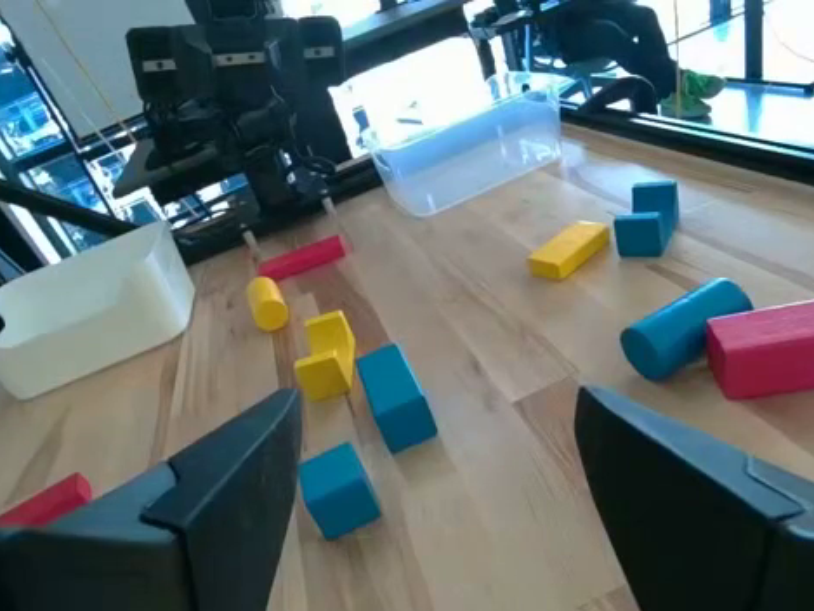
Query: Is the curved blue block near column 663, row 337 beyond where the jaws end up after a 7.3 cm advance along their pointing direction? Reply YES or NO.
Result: YES
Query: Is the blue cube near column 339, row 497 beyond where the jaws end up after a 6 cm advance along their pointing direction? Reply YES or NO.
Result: YES
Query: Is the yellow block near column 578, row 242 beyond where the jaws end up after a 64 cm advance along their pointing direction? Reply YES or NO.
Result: NO
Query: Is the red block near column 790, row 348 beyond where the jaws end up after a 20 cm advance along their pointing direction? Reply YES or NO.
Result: NO
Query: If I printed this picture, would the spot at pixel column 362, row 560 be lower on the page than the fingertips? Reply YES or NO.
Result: YES
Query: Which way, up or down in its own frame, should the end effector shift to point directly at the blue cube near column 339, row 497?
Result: down
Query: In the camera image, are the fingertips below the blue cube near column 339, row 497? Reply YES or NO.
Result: NO
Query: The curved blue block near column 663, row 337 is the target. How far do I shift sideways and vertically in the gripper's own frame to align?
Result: right 12.9 cm; down 5.7 cm
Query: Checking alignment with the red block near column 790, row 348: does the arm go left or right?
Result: right
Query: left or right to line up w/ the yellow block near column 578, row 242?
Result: right
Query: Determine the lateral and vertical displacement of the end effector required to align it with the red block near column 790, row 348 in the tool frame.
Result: right 17.1 cm; down 4.8 cm
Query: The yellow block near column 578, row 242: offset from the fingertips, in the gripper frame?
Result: right 12.9 cm; down 4.1 cm; forward 31.7 cm
